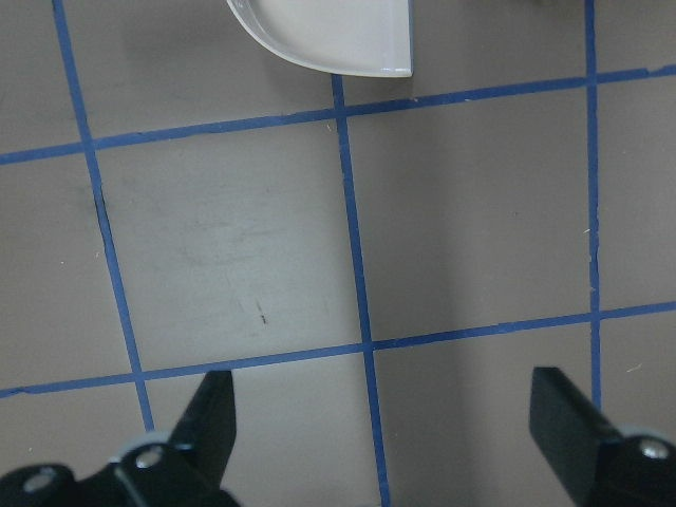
Let me check the distance from pixel (371, 356) to the dustpan at (329, 33).

0.317 m

Camera-to-pixel (22, 362) range?

0.505 m

which is nearer, the dustpan at (329, 33) or pixel (492, 354)

the dustpan at (329, 33)

